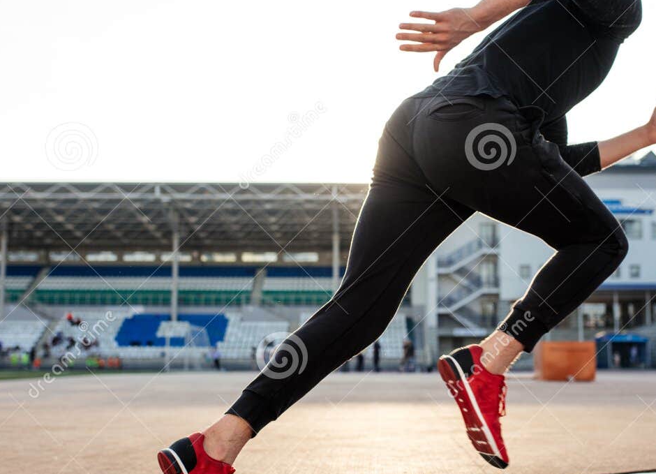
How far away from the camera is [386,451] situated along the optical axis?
4.36 meters

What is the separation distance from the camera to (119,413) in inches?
319

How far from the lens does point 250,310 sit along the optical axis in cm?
4601

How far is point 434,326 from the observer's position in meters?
43.1

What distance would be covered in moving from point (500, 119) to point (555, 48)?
0.99 feet

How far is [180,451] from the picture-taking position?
2126 millimetres

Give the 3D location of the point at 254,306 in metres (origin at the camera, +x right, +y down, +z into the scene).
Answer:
(-4.25, 4.05, 46.92)

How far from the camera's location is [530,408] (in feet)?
28.5

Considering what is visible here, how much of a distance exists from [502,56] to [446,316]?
42147 mm

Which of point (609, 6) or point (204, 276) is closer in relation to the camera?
point (609, 6)

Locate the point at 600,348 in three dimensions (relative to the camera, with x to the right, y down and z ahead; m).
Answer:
(13.41, 5.49, 38.27)

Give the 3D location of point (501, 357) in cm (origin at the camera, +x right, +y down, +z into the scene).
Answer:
(52, 36, 234)

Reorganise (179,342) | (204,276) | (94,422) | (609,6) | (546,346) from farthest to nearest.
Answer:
(204,276)
(179,342)
(546,346)
(94,422)
(609,6)

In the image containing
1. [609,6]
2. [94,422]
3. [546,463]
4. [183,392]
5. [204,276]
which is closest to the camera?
[609,6]

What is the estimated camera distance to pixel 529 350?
2.43 metres

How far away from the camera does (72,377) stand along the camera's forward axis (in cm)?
2406

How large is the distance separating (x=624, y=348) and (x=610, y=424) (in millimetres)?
36995

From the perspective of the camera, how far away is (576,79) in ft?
6.97

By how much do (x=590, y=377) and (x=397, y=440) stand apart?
17.3 meters

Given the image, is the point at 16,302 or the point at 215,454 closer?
the point at 215,454

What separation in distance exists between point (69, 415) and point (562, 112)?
6.74 meters

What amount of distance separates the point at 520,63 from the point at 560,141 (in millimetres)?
401
